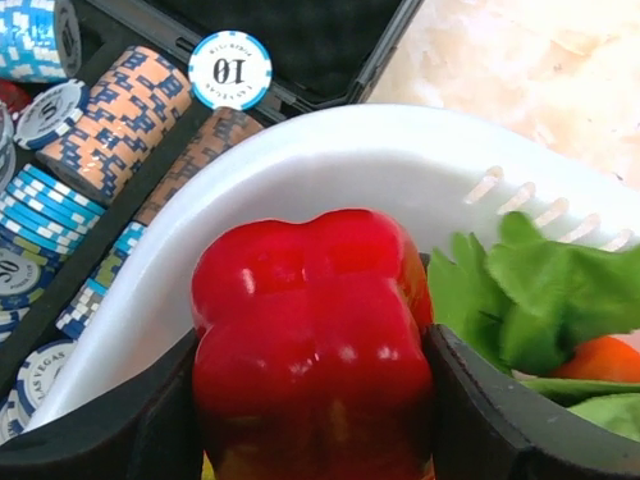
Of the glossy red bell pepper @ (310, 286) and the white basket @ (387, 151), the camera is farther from the white basket.
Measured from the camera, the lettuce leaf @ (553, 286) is 0.19 m away.
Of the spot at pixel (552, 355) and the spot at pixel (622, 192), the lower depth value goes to the spot at pixel (622, 192).
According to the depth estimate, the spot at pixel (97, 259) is 0.24 m from the camera.
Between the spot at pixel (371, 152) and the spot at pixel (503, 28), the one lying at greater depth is the spot at pixel (503, 28).
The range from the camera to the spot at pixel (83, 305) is 0.23 m.
